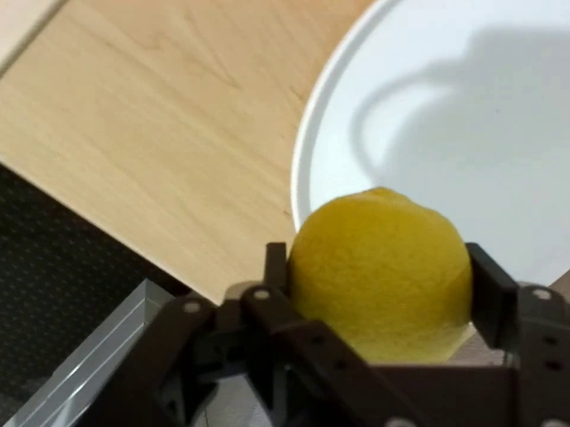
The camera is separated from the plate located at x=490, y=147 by eleven inches.
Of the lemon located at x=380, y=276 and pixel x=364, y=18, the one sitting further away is pixel x=364, y=18.
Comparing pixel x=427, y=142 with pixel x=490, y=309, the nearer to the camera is pixel x=490, y=309.
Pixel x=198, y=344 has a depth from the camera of four inches.
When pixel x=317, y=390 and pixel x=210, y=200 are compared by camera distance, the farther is pixel x=210, y=200.
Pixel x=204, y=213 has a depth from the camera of ten inches.
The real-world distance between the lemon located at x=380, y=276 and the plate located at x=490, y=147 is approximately eight inches.
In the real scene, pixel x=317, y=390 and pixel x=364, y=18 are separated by eight inches, point to point.
